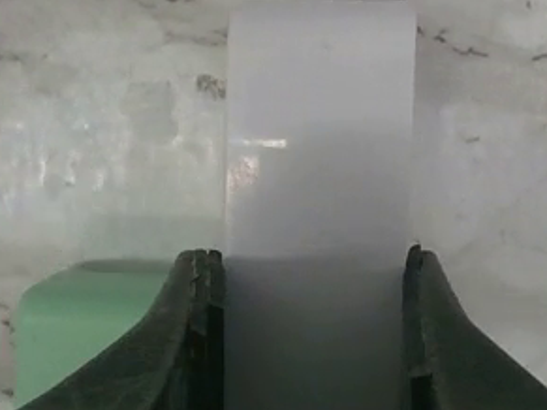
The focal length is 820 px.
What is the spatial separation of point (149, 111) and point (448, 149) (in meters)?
0.067

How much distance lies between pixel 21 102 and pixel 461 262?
105 millimetres

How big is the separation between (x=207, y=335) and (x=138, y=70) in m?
0.096

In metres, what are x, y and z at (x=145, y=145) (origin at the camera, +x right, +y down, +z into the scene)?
(-0.028, -0.013, 0.186)

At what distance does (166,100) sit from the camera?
184mm

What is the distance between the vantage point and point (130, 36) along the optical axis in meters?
0.183

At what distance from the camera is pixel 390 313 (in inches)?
5.34

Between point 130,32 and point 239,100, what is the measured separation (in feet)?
0.187

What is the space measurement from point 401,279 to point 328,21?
0.045m

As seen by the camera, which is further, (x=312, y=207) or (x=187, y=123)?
(x=187, y=123)

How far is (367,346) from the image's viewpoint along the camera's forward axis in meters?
0.136

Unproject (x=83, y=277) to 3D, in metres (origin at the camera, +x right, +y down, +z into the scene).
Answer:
(-0.039, 0.015, 0.175)

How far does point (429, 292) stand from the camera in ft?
0.384

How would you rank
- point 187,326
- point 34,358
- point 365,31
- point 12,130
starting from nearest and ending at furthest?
point 187,326 → point 365,31 → point 34,358 → point 12,130

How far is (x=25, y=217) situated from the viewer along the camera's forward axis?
0.629 feet

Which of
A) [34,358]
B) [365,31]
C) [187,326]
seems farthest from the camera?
[34,358]

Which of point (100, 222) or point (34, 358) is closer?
point (34, 358)

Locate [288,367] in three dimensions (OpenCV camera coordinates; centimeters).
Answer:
(0.3, 2.7, 13.7)

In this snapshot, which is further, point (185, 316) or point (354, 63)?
point (354, 63)

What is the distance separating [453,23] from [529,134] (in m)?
0.030

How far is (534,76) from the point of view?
0.173m

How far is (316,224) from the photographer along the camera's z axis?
13.6 cm

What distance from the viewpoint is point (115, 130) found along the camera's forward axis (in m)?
0.187
